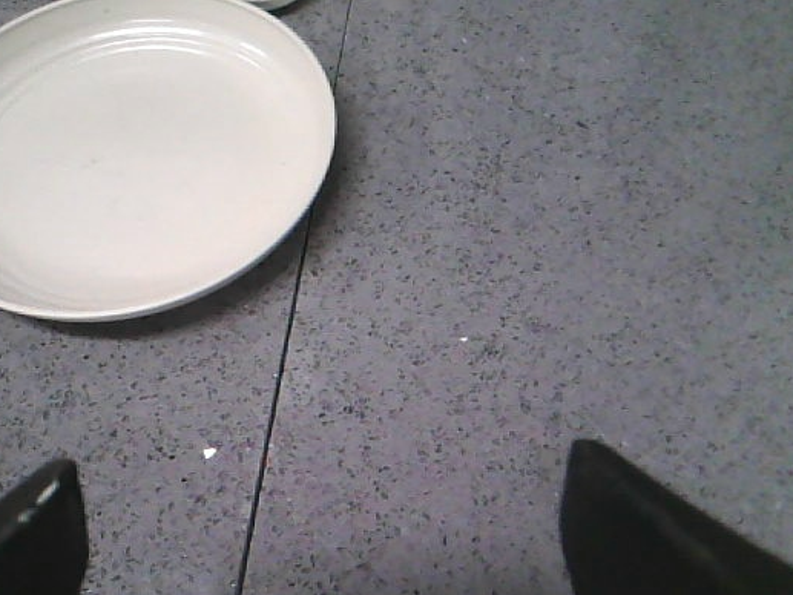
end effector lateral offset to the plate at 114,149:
left 10 cm
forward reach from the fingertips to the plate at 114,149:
27 cm
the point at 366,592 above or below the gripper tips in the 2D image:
below
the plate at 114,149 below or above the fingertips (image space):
above
